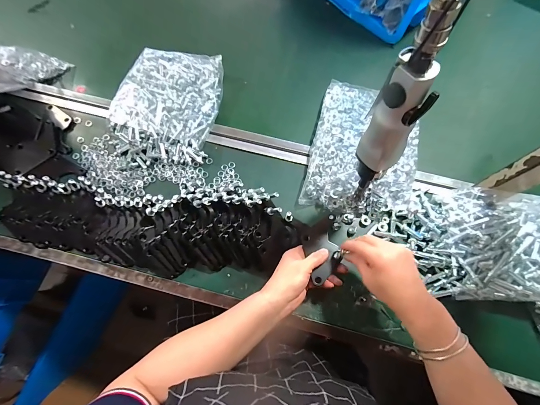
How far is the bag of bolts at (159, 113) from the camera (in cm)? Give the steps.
Opposite edges: (165, 50), (165, 162)
True size ~ 22.1 cm
Apparent size = 162 - 50 = 112 px
Focal length ~ 260 px
Distance from the camera = focal length * true size / apparent size = 260 * 22.1 / 112 = 51.3 cm
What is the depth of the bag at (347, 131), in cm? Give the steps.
Opposite edges: (377, 90), (349, 210)
True size ~ 22.8 cm
Apparent size = sqrt((377 - 349)**2 + (210 - 90)**2) = 123 px
Distance from the camera = focal length * true size / apparent size = 260 * 22.8 / 123 = 48.2 cm
